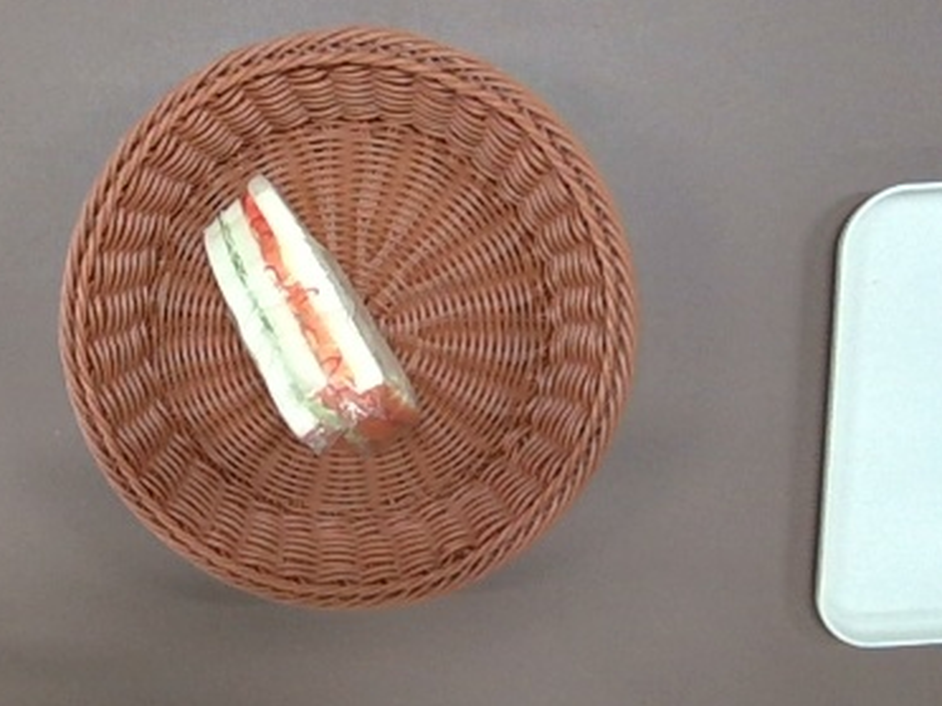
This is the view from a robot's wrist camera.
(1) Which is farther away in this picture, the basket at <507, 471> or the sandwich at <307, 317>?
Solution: It's the basket.
